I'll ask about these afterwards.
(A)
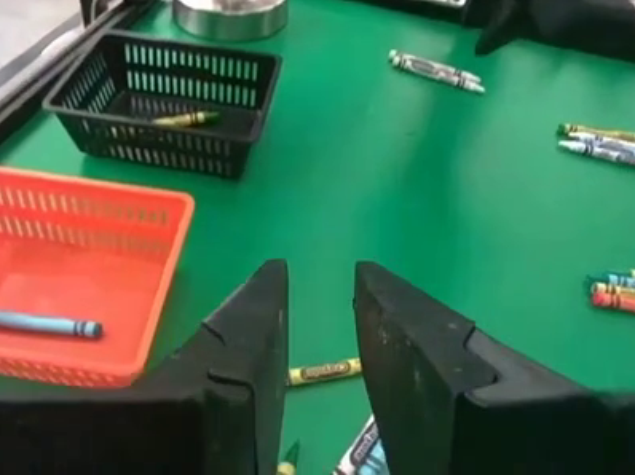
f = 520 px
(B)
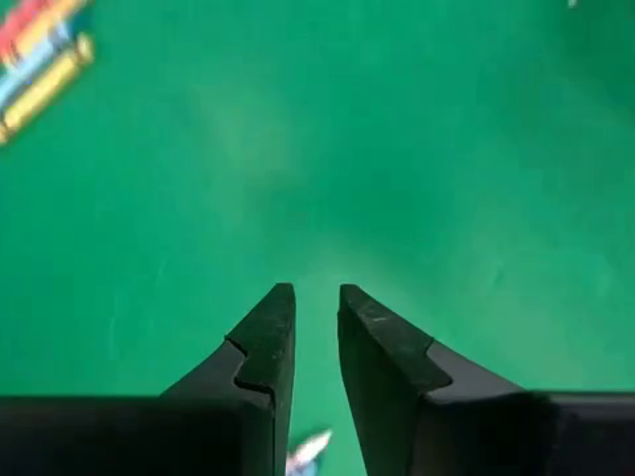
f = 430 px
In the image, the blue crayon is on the left.
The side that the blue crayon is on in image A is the left.
